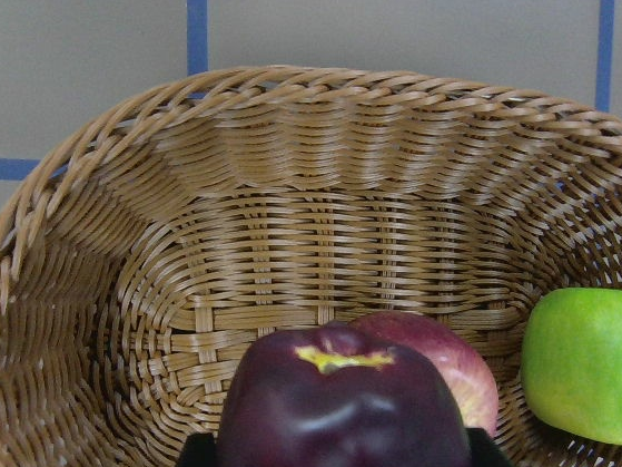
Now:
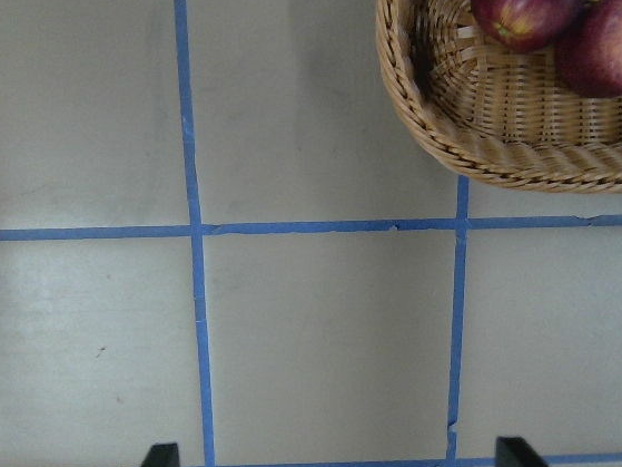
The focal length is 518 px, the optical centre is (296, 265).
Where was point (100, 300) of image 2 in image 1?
out of view
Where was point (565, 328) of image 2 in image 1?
out of view
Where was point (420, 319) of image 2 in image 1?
out of view
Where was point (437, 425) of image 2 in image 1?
out of view
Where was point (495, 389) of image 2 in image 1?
out of view
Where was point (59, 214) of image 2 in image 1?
out of view
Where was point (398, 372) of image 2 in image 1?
out of view
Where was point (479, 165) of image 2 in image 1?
out of view
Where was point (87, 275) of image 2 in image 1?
out of view
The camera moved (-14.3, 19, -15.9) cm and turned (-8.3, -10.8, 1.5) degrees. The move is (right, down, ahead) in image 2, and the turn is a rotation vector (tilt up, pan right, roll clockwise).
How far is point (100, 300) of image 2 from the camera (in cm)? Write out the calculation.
In image 1: out of view, so can't triangulate
Depth ≈ 47.0 cm
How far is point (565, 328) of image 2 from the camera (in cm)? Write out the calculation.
In image 1: out of view, so can't triangulate
Depth ≈ 48.3 cm
